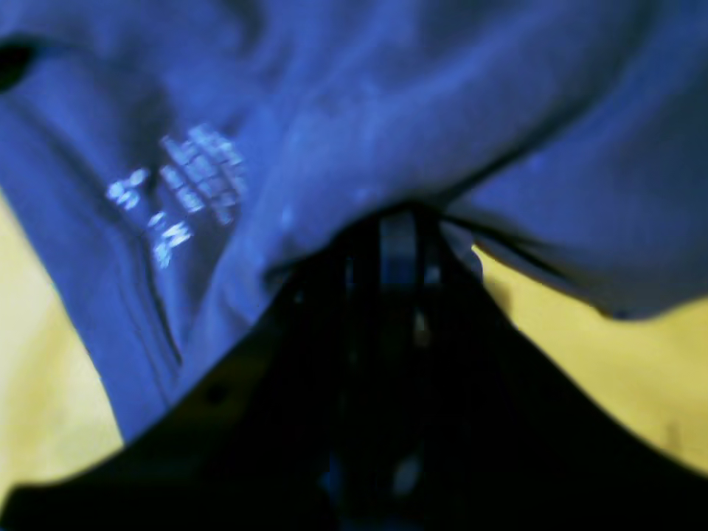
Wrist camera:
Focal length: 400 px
### Looking at this photo, is the surface at [206, 415] or the surface at [698, 334] farther from where the picture was taken? Answer in a sentence.
Between the surface at [206, 415] and the surface at [698, 334], the greater distance from the camera belongs to the surface at [698, 334].

### Which of the surface at [266, 337] and the surface at [7, 425] is the camera farther from? Answer in a sentence.
Of the surface at [266, 337] and the surface at [7, 425], the one sitting further away is the surface at [7, 425].

### How much depth separates the surface at [686, 419] from the surface at [4, 346]? Use metres. Answer in a sentence.
Behind the surface at [686, 419], at a greater camera distance, sits the surface at [4, 346], by 0.050 m.

### Report the point-to-point distance between the surface at [4, 346] and the surface at [266, 337]. Use metres. Reply in plain English.
Straight-line distance, the surface at [4, 346] to the surface at [266, 337]: 0.123 m.

### Distance of the surface at [104, 445] from the lens? Use metres. Answer in a sentence.
The camera is separated from the surface at [104, 445] by 0.134 m.

